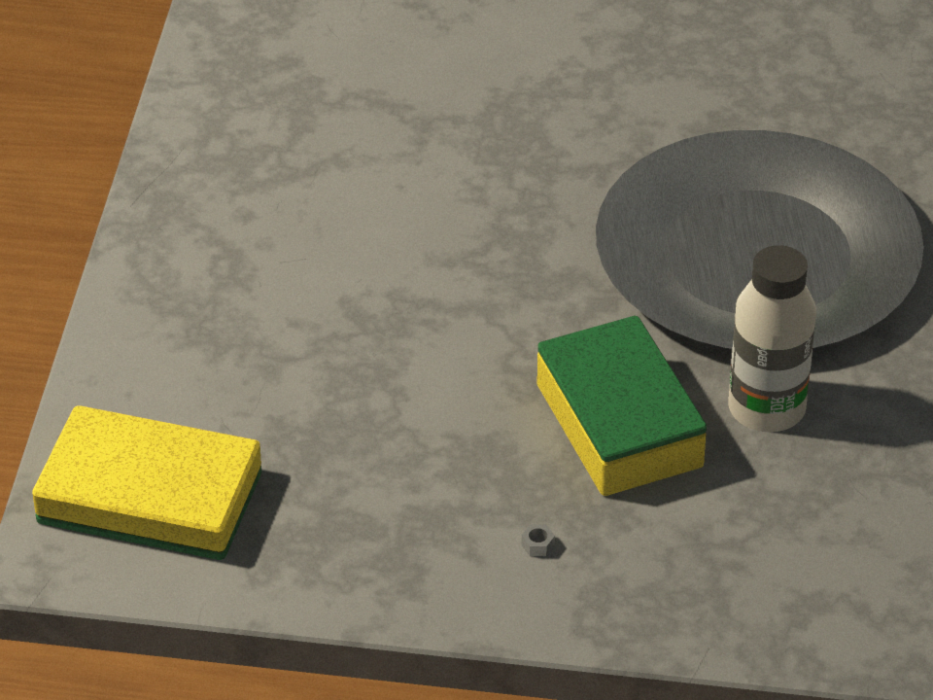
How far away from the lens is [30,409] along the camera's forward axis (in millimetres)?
2803

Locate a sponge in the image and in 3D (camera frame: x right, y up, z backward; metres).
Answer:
(621, 405), at (0.087, -0.031, -1.794)

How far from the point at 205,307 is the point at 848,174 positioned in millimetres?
405

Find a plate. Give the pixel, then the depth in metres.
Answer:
(745, 204), 1.959 metres

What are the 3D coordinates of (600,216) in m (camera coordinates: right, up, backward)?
(0.081, 0.081, -1.933)

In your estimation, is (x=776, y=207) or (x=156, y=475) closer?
(x=156, y=475)

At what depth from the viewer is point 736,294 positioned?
1903 mm

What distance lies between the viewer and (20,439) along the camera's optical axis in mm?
2777

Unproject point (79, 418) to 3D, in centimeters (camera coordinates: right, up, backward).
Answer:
(-21.9, -3.9, -179.9)

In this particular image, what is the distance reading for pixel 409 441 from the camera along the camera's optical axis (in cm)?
182.2

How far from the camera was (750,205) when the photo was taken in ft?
6.426

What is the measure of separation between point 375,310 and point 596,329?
143 millimetres

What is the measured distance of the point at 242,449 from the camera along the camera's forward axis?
1.782 m

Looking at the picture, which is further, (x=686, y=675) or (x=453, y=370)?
(x=453, y=370)

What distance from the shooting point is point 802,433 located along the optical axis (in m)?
1.827

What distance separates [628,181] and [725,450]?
0.718ft

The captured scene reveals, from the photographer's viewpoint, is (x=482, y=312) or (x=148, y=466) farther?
(x=482, y=312)

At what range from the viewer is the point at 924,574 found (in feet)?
5.743

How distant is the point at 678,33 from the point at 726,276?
236 millimetres
